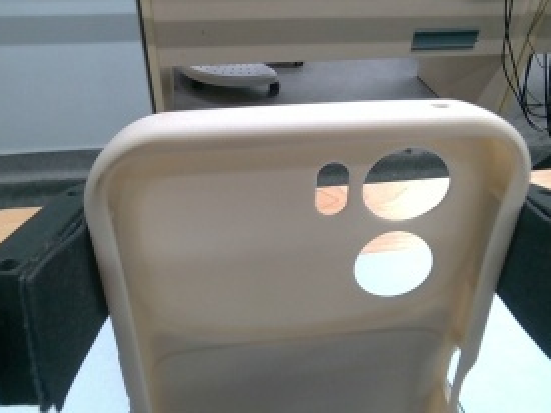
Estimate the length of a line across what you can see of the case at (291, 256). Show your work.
Real size ≈ 8.1 cm
Endpoints: (96, 256), (504, 256)
Size in the image = 504 - 96 = 408 px
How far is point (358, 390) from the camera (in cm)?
11.8
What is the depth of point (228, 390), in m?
0.110
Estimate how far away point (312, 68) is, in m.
2.099
